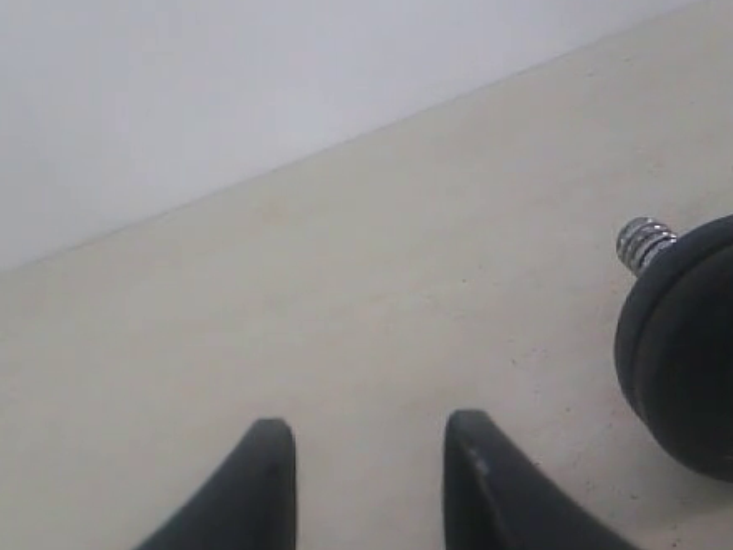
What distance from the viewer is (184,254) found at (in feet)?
1.945

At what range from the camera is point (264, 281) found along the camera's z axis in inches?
20.64

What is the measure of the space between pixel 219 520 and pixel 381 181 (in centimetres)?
50.6

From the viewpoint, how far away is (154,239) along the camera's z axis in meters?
0.630

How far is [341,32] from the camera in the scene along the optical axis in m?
0.601

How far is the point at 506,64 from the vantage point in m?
0.635

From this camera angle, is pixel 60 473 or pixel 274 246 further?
pixel 274 246

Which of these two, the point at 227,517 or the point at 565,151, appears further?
the point at 565,151

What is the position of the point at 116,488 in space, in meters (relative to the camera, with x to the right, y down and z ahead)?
(-0.123, 0.105, 0.406)

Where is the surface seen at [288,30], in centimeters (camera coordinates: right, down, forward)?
(-5.6, -17.5, 59.3)

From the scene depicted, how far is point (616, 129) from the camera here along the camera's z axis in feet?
1.741

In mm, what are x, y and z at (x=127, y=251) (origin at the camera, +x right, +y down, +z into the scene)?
(-182, -18, 629)

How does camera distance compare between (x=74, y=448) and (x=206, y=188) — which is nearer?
(x=74, y=448)

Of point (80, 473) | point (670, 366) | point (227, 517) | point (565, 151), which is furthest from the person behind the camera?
point (565, 151)

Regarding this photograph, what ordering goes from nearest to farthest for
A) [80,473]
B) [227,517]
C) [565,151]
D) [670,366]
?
[227,517] → [670,366] → [80,473] → [565,151]

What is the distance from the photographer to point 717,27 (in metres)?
0.599

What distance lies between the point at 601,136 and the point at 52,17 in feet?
1.227

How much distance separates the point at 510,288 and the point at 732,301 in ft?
0.640

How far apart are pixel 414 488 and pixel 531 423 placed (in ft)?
0.187

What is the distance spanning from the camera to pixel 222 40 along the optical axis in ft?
1.935

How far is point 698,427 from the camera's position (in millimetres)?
258

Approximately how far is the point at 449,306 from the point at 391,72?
25.4cm

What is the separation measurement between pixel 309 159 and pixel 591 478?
0.402 metres
